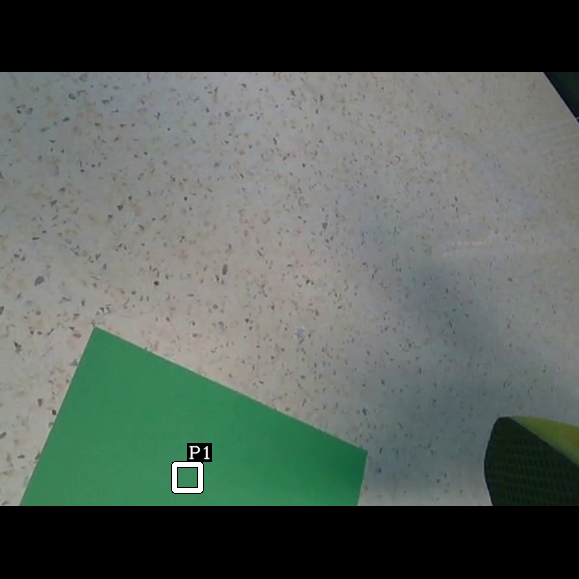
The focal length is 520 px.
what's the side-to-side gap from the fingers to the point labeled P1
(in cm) left by 2.2 cm
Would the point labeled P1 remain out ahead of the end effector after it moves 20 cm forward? no
